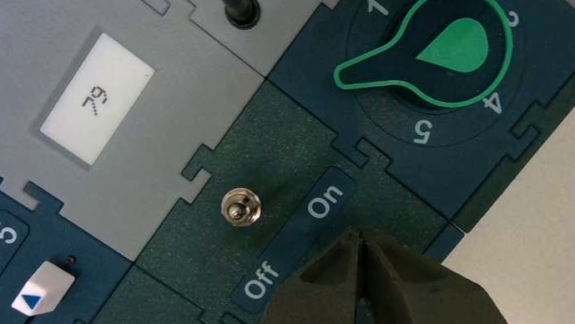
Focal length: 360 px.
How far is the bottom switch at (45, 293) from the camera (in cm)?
15.2
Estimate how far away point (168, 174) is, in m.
0.154
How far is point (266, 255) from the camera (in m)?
0.161
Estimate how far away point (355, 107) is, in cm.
15.1
